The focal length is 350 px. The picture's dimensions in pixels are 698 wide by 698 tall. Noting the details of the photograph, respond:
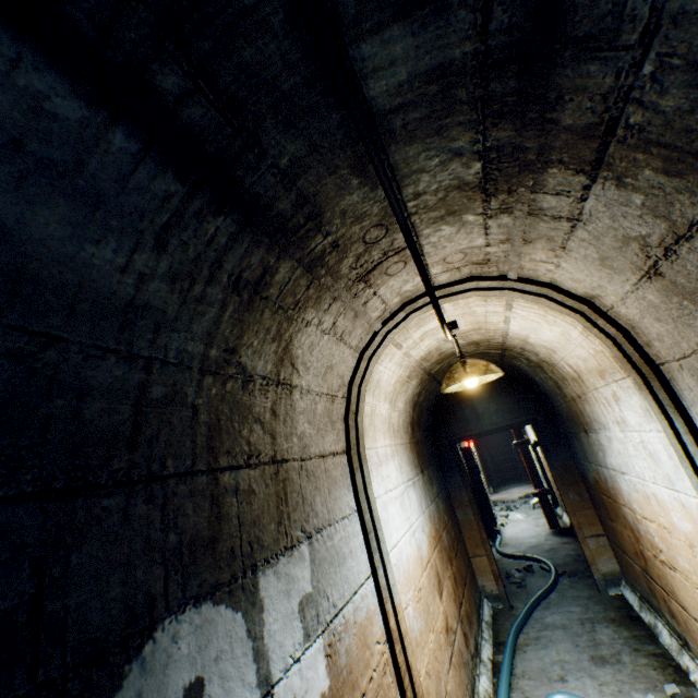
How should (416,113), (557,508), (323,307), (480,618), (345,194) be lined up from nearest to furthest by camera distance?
(416,113)
(345,194)
(323,307)
(480,618)
(557,508)

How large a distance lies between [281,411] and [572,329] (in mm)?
1975

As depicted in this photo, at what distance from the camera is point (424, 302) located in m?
2.25

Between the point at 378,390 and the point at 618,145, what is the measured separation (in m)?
2.14

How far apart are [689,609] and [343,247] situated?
3.47 m

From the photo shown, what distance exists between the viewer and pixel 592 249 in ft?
4.74

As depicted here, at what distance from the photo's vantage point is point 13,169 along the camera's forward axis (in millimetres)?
634

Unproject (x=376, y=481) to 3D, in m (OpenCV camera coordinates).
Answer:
(0.20, 0.96, 2.52)

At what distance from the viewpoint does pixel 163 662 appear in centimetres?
82

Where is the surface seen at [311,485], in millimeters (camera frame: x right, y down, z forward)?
(-180, 655, 1670)

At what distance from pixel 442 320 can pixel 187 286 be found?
1.20 m

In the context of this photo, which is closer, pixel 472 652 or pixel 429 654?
pixel 429 654

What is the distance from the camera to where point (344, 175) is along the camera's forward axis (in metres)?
1.15

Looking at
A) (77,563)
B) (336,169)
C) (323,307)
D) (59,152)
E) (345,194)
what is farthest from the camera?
(323,307)

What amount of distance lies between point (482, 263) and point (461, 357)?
0.98 meters

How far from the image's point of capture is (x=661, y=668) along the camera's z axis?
2930 millimetres

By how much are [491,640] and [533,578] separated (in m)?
1.80

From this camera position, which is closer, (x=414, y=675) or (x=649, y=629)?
(x=414, y=675)

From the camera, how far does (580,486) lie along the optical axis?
15.0ft

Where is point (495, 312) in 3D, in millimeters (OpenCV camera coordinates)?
(1126, -281, 2680)

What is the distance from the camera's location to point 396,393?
10.9 ft

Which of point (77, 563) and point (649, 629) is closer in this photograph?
point (77, 563)

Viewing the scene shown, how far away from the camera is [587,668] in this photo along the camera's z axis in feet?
10.3
